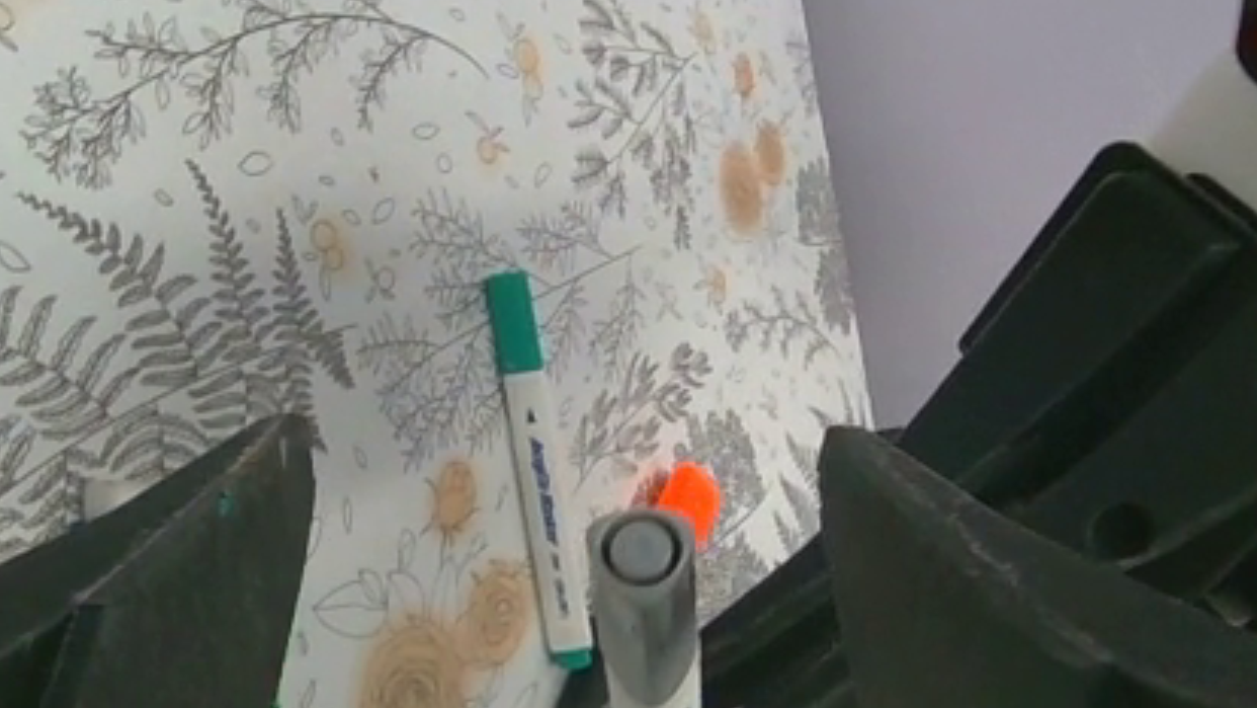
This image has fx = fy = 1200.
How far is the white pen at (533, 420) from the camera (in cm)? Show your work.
Physical size ≈ 12.2 cm
Endpoints: (509, 275), (576, 671)
Apparent size = √((576 − 509)² + (671 − 275)²) = 402 px
Depth = focal length × physical size ÷ apparent size = 1200 × 12.2 ÷ 402 = 36.4 cm
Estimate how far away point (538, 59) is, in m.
0.397
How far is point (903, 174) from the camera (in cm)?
63.9
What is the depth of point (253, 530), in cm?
12.2
